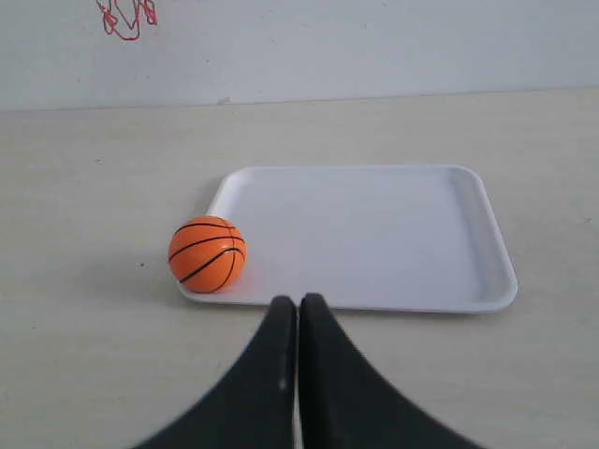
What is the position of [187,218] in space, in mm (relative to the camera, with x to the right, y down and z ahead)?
(-110, 13, 459)

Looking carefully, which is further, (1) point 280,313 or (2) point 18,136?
(2) point 18,136

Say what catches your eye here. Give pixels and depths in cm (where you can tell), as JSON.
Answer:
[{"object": "net", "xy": [127, 16]}, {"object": "orange ball", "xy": [207, 253], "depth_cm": 33.9}]

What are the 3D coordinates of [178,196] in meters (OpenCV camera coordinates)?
(-0.128, -0.010, 0.492)

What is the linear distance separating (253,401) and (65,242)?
17.09 inches

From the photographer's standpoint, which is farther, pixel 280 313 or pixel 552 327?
pixel 552 327

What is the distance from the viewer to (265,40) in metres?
0.620

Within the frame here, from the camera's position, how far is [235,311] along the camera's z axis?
354mm

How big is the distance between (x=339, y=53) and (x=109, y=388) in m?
0.481

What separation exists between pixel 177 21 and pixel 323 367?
24.82 inches

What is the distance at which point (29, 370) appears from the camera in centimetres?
32.9

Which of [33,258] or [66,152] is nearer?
[33,258]

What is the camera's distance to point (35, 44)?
0.674m

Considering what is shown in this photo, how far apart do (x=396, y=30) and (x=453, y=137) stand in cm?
16.6

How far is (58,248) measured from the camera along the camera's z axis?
1.447 ft

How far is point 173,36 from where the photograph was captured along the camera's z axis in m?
0.636

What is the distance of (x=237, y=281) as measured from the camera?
14.91 inches

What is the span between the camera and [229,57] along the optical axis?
2.102 feet
